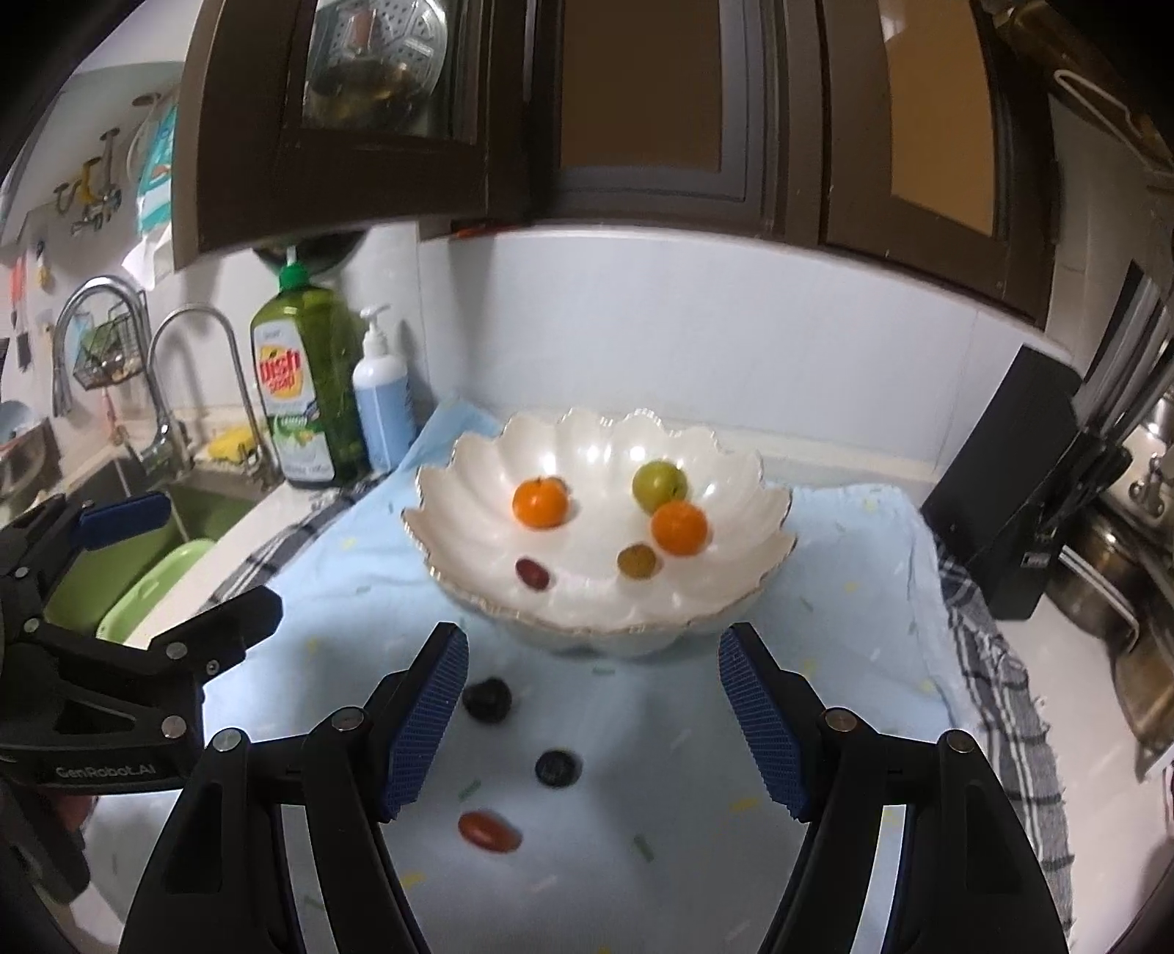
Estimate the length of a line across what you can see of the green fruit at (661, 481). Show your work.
Actual span ≈ 4.9 cm
Endpoints: (633, 496), (682, 472)
Span in the image = √((682 − 633)² + (496 − 472)²) = 55 px
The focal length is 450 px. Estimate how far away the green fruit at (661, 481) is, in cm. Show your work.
Distance from the camera = focal length × actual span ÷ span in the image = 450 × 4.9 ÷ 55 = 40.1 cm
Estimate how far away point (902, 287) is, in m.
0.33
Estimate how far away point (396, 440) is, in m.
0.45
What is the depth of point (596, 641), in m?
0.23
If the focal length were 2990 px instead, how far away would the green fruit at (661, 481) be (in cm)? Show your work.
Distance from the camera = focal length × actual span ÷ span in the image = 2990 × 4.9 ÷ 55 = 266.4 cm
